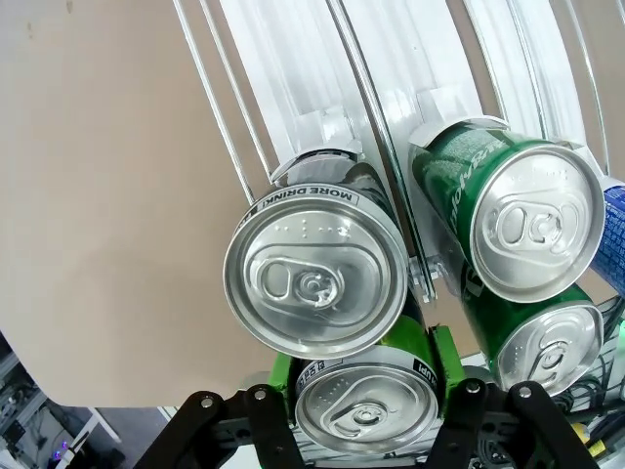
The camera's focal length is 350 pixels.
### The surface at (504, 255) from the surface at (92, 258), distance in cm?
My estimate is 32.4 cm.

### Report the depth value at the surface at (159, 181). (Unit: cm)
The surface at (159, 181) sits about 25.1 cm away.

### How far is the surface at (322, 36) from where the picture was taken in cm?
It's roughly 19.7 cm from the lens.

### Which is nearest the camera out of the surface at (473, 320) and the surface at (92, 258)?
That would be the surface at (473, 320).

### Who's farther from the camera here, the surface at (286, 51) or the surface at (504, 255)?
The surface at (286, 51) is more distant.

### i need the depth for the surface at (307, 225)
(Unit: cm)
It's roughly 9.5 cm from the lens.

